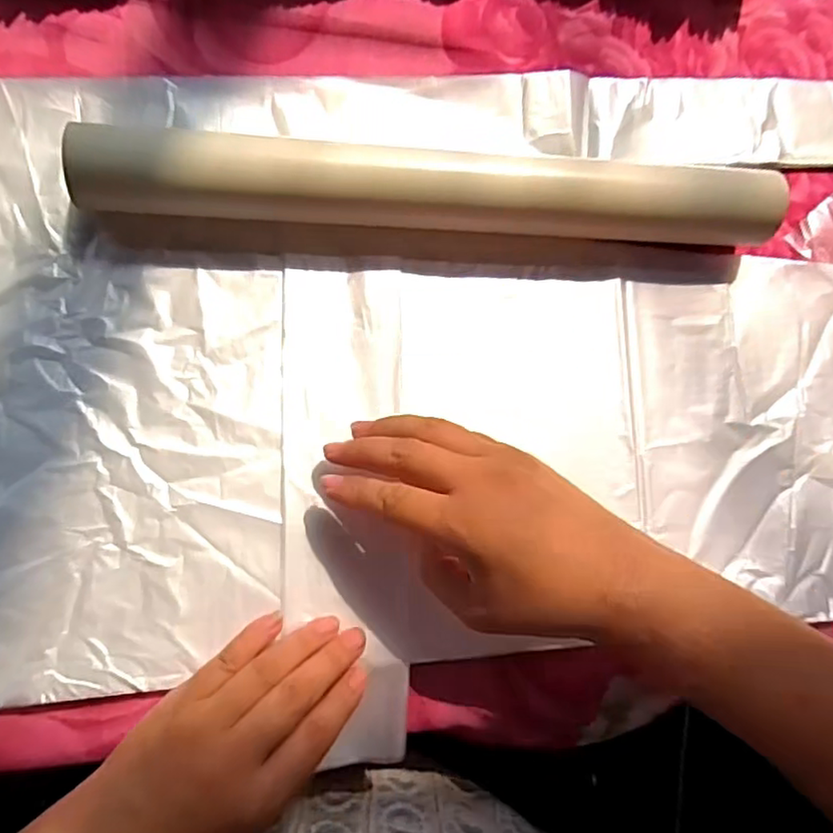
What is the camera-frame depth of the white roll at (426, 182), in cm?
31.2
